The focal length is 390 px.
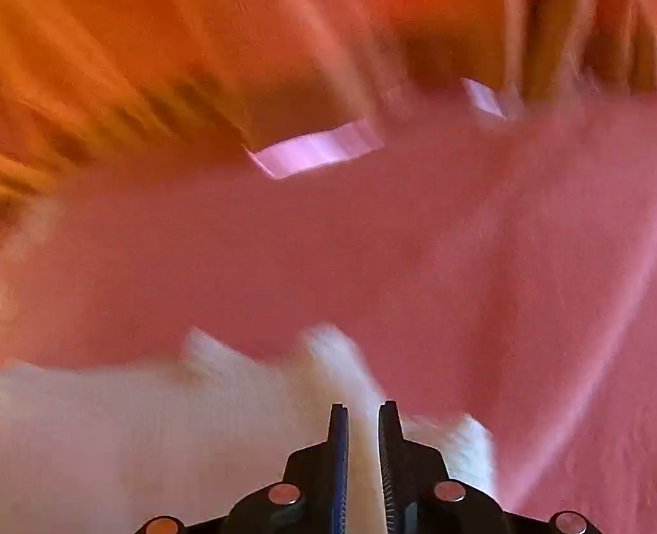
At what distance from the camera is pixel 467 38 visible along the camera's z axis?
264 mm

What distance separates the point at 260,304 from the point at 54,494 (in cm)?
20.3

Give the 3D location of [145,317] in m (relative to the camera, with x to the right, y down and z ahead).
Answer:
(-0.139, 0.035, 0.272)

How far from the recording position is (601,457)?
5.40 inches

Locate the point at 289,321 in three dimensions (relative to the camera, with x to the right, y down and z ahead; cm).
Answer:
(-2.3, 3.2, 23.1)

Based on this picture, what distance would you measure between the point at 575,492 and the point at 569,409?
42 millimetres

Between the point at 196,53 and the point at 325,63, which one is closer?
the point at 325,63

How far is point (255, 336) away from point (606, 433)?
20.4 centimetres

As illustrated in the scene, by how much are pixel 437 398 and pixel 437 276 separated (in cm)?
7.3

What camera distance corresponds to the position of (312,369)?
0.186 meters

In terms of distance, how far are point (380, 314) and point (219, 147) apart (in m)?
0.256

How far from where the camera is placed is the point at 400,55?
296 millimetres

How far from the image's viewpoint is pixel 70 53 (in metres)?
0.273

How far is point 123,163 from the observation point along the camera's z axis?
40.9cm

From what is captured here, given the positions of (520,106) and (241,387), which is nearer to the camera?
(241,387)

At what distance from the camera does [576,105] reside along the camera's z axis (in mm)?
276

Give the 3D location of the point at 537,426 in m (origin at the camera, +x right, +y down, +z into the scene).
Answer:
(0.099, 0.073, 0.155)

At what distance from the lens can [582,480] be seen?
0.439 feet

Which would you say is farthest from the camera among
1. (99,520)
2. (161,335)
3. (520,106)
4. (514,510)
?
(520,106)

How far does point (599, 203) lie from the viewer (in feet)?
0.708

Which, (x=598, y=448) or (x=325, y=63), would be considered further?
(x=325, y=63)

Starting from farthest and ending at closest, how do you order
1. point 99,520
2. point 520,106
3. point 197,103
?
point 197,103
point 520,106
point 99,520

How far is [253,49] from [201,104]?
0.148 metres
